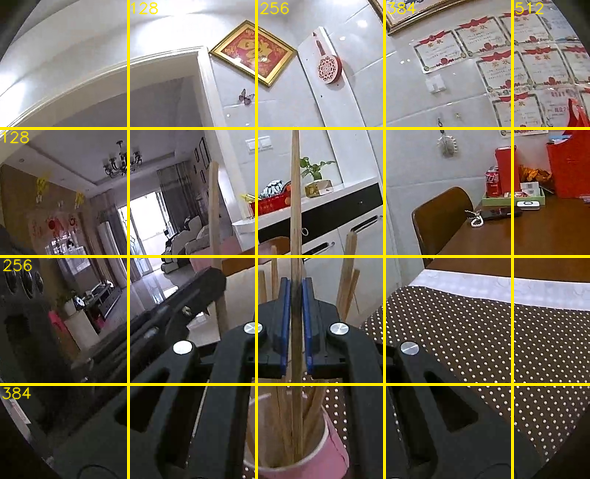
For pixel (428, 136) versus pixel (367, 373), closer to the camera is pixel (367, 373).
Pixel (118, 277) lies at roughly 3694 mm from the camera.
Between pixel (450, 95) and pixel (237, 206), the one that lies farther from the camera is pixel (237, 206).
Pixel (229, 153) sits 1235 mm from the camera.
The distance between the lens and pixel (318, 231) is 1157 mm.
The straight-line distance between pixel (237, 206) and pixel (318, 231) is 488 mm.
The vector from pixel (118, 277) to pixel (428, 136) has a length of 5483 mm.
